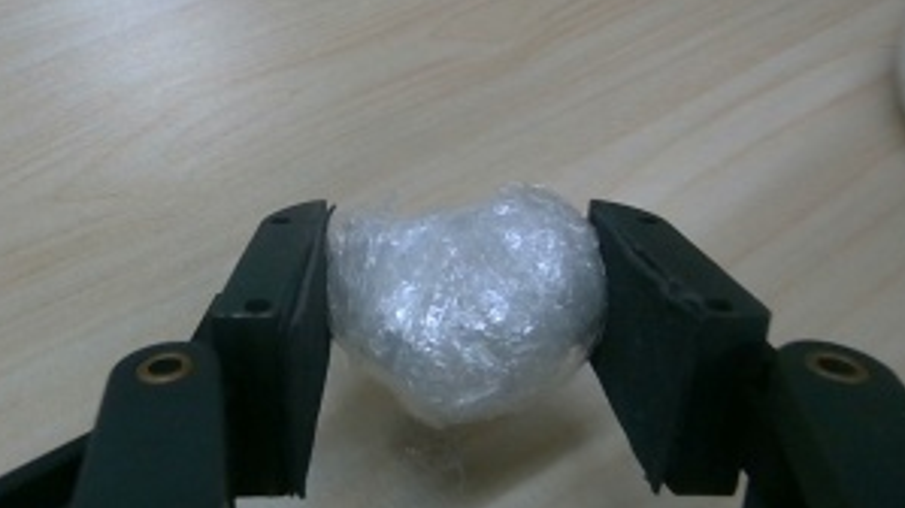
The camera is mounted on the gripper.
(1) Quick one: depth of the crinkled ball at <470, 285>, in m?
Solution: 0.083 m
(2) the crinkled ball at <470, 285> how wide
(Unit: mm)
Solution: 36 mm
